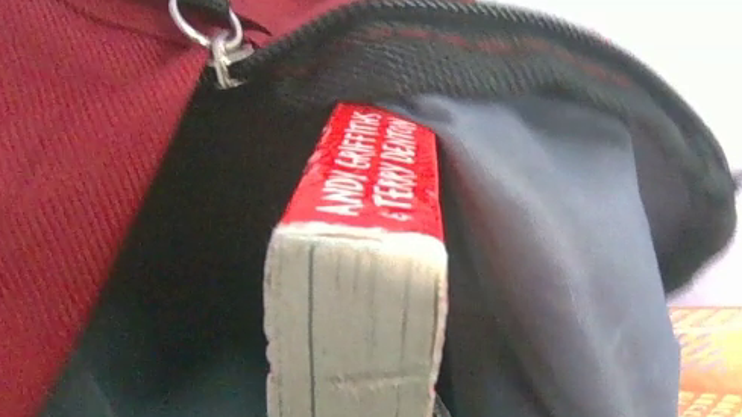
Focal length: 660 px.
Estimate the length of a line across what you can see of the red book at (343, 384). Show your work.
True size ≈ 1.7 cm
Edge pixels: (269, 384), (433, 384)
Apparent size = 433 - 269 = 164 px
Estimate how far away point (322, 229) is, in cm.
6.2
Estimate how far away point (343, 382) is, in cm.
6.7
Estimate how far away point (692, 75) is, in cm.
48.5
